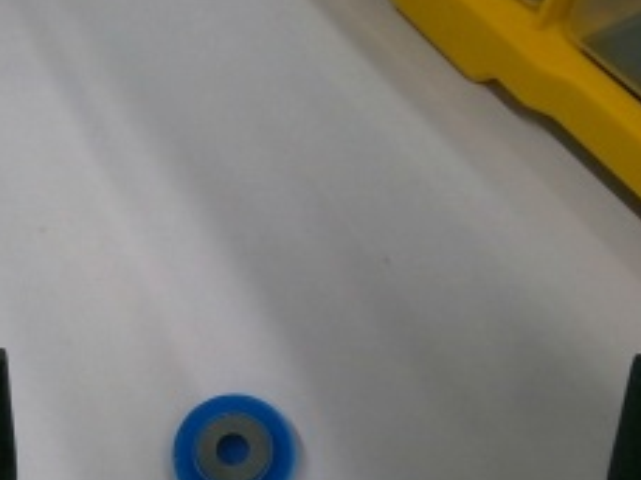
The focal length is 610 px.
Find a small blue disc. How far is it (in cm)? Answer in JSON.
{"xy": [234, 444], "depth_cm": 15.1}
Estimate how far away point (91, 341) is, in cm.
16.8
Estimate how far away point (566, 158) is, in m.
0.20
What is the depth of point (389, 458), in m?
0.15
